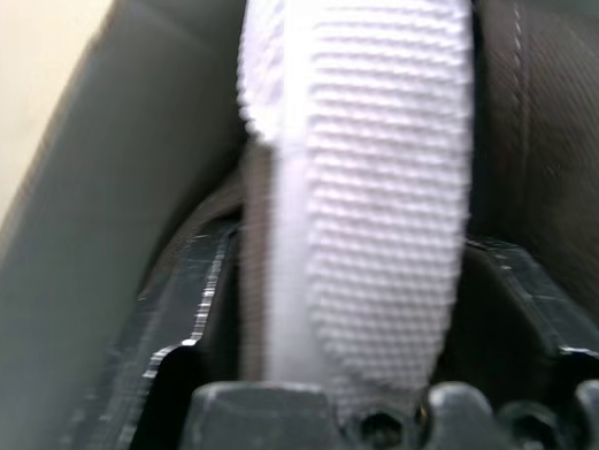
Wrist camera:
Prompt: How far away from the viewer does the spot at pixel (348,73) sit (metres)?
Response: 0.059 m

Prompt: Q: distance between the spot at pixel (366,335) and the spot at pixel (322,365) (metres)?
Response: 0.007 m

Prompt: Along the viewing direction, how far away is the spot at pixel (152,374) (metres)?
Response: 0.056 m

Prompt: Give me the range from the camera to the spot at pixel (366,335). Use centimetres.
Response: 6.1 cm

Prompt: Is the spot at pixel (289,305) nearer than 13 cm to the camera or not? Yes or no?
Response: yes

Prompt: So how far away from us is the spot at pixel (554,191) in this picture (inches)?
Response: 2.9 in

